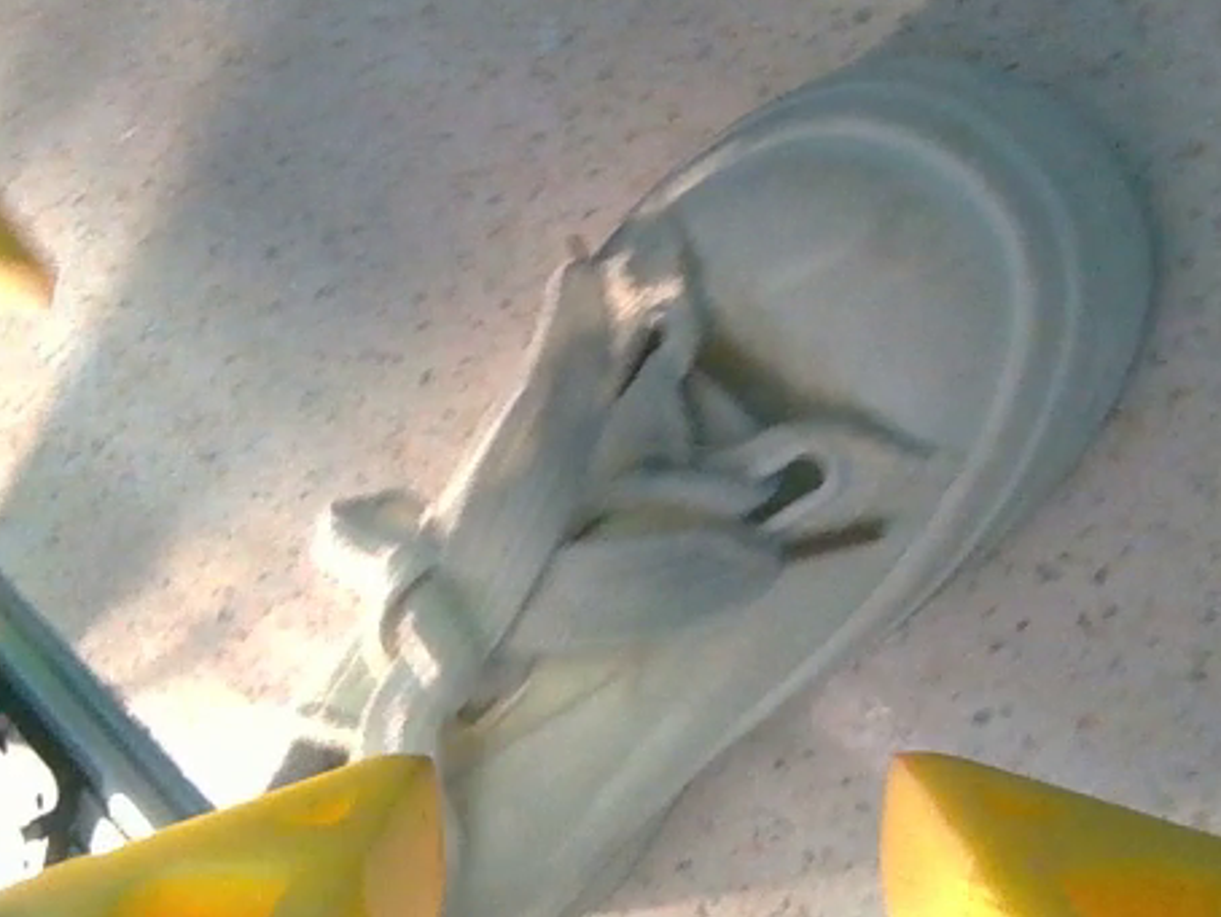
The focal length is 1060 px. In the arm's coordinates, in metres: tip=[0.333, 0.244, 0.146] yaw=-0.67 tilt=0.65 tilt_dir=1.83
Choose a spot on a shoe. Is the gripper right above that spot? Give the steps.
Shoe: at (845, 345)
Spot straight below the gripper: (977, 567)
Gap right in the image ≈ -0.017 m
Gap up in the image ≈ 0.039 m
Image right, in the arm's axes = (cos(yaw), sin(yaw)) = (cos(-0.67), sin(-0.67)) = (0.784, -0.621)
Image up, in the arm's axes = (-sin(yaw), cos(yaw)) = (0.621, 0.784)
Move = gap right * image right + gap up * image up = -0.017 * (0.784, -0.621) + 0.039 * (0.621, 0.784) = (0.011, 0.041) m
Goal = tip + move = (0.333, 0.244) + (0.011, 0.041) = (0.344, 0.285) m
Distance to move = sqrt(0.011^2 + 0.041^2) = 0.042 m
Lined up (within 0.02 m)? 0.042 >= 0.02, so no
